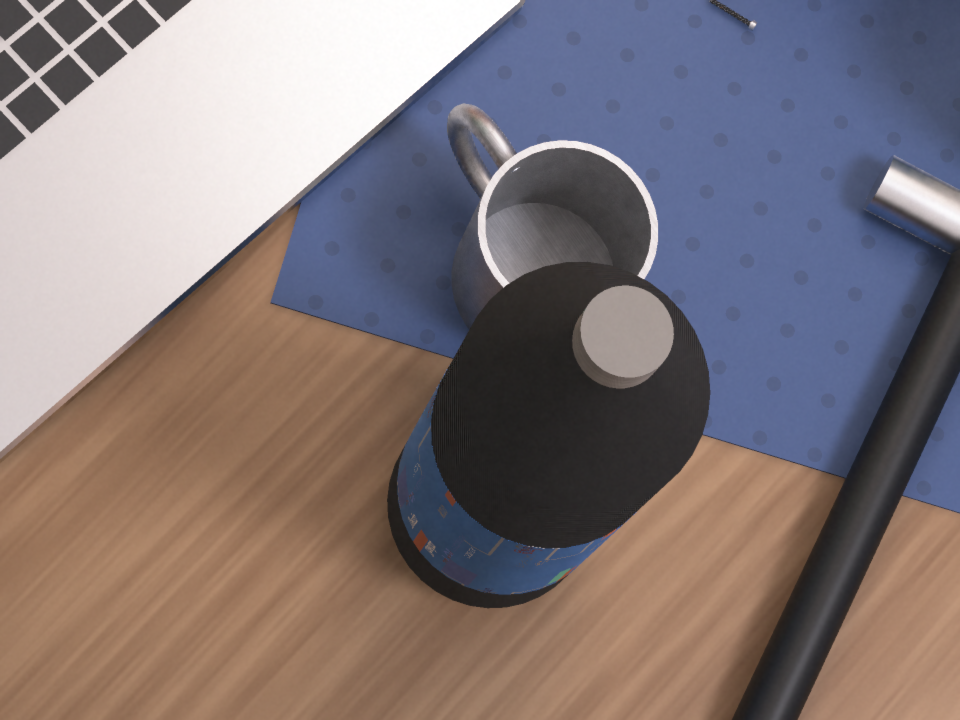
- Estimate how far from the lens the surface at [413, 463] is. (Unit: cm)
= 109
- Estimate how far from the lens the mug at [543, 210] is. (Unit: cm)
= 122
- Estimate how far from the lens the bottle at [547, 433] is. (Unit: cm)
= 94
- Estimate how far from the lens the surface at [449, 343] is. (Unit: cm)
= 121
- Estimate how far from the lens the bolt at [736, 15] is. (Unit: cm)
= 126
